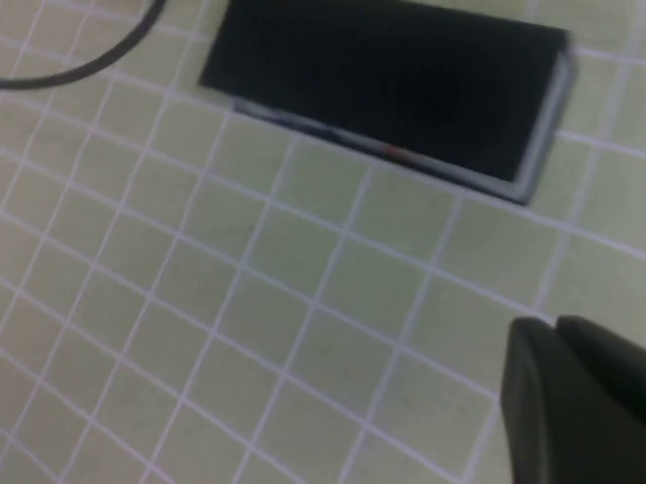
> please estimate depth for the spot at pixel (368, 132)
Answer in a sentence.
The camera is separated from the spot at pixel (368, 132) by 28.4cm.
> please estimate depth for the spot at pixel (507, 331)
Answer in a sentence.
The camera is separated from the spot at pixel (507, 331) by 27.9cm.
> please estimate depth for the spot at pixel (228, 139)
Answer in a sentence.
The camera is separated from the spot at pixel (228, 139) by 35.9cm.
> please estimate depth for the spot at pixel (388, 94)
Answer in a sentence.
The camera is separated from the spot at pixel (388, 94) by 28.4cm.
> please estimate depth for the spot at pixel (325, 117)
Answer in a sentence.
The camera is separated from the spot at pixel (325, 117) by 29.4cm.
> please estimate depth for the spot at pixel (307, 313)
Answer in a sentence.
The camera is separated from the spot at pixel (307, 313) by 31.7cm.
